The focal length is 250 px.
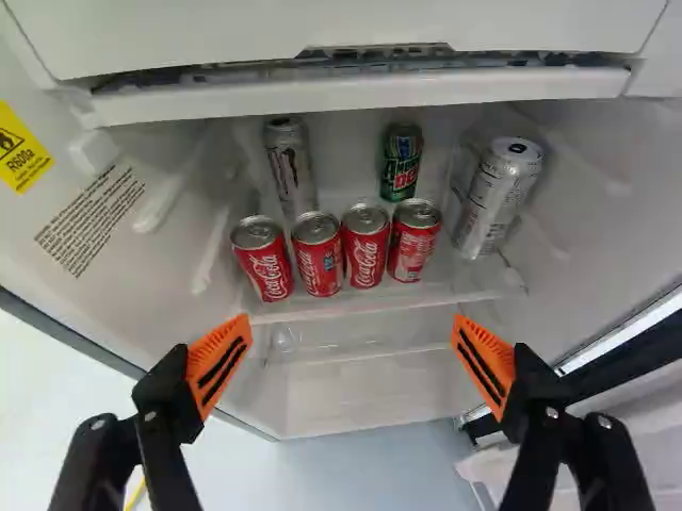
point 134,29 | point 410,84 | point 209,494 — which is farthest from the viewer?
point 209,494

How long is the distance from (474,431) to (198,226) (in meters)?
0.631

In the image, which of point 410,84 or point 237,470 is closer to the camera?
point 410,84

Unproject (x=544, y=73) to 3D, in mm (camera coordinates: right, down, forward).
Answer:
(121, -121, 155)

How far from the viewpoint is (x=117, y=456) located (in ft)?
0.327

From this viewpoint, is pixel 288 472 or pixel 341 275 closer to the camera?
pixel 341 275

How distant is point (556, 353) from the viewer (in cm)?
30.8

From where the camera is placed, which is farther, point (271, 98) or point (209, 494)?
point (209, 494)

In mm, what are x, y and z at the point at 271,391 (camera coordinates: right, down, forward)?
(-149, 233, 473)

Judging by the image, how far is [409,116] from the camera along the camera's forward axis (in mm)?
405

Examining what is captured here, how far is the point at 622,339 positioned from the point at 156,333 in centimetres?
41.7

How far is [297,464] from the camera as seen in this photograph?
1.732 ft

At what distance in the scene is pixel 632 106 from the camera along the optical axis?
19.4cm

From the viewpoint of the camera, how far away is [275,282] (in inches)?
12.23

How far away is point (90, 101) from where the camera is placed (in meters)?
0.140

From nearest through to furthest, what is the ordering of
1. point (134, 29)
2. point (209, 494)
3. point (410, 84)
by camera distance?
point (134, 29) → point (410, 84) → point (209, 494)

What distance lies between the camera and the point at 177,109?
0.483 feet

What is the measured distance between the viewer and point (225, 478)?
20.13 inches

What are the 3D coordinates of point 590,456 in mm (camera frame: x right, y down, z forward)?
(93, 74, 95)

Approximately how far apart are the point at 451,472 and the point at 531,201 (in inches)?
21.38

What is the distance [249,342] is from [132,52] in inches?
6.88

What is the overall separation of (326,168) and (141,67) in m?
0.345

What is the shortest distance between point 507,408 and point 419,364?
58.3 cm
